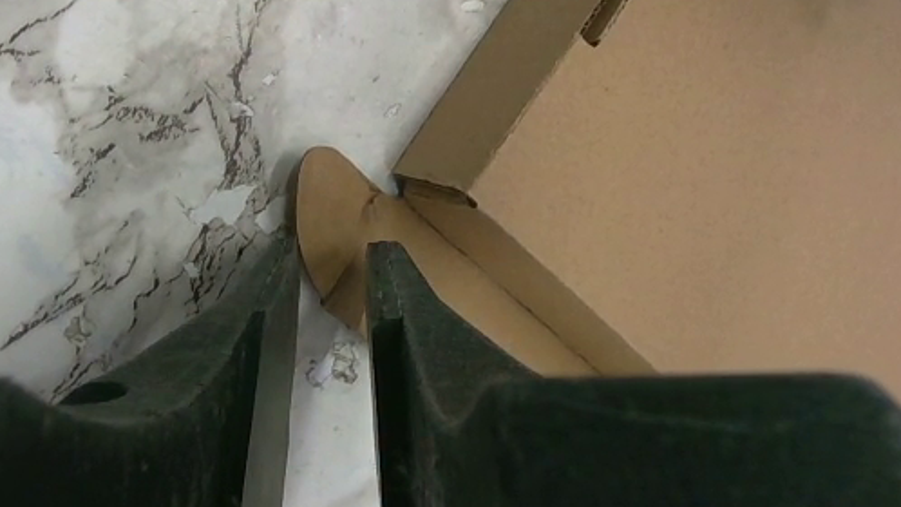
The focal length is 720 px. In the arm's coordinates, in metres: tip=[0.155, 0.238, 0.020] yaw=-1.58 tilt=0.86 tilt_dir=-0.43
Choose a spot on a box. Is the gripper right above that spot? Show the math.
Box: at (681, 147)
Spot straight below the gripper: (322, 246)
Offset right in the image ~ 0.073 m
Offset up in the image ~ 0.021 m
Image right, in the arm's axes = (cos(yaw), sin(yaw)) = (cos(-1.58), sin(-1.58)) = (-0.009, -1.000)
Image up, in the arm's axes = (-sin(yaw), cos(yaw)) = (1.000, -0.009)
Move = offset right * image right + offset up * image up = 0.073 * (-0.009, -1.000) + 0.021 * (1.000, -0.009) = (0.020, -0.073) m
New position = tip + move = (0.155, 0.238) + (0.020, -0.073) = (0.175, 0.165) m
Distance to move = sqrt(0.020**2 + (-0.073)**2) = 0.076 m
Lined up (within 0.02 m)? 0.076 >= 0.02, so no
